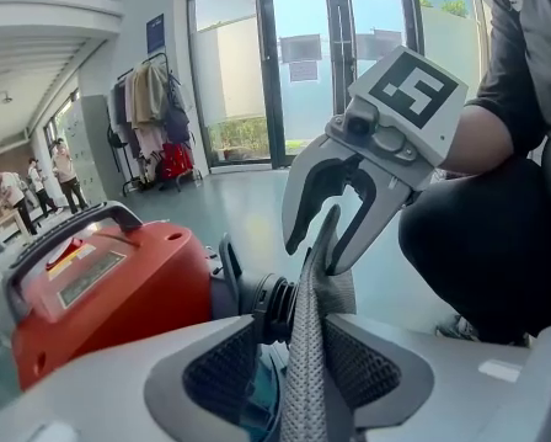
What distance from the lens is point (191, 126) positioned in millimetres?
1985

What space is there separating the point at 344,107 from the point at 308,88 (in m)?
0.454

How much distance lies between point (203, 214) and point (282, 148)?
130.3 cm

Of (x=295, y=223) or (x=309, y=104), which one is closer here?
(x=295, y=223)

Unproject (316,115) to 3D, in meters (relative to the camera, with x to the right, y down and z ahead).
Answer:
(0.444, -1.184, 1.879)

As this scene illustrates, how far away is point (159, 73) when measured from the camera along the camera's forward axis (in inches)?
57.47

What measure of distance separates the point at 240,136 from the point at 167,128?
0.869 meters

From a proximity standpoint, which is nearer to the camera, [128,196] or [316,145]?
[316,145]

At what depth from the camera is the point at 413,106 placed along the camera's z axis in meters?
0.104

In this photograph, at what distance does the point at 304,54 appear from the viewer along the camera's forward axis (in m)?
1.582

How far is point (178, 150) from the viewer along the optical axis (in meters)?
1.861

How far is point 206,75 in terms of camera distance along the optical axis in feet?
6.240

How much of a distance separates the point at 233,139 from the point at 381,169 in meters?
2.459

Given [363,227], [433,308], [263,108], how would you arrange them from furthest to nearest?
[263,108] → [433,308] → [363,227]

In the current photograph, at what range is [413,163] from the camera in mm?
119

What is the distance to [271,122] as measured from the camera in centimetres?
199.7

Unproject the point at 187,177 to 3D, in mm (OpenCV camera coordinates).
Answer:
(-1073, -526, 2144)
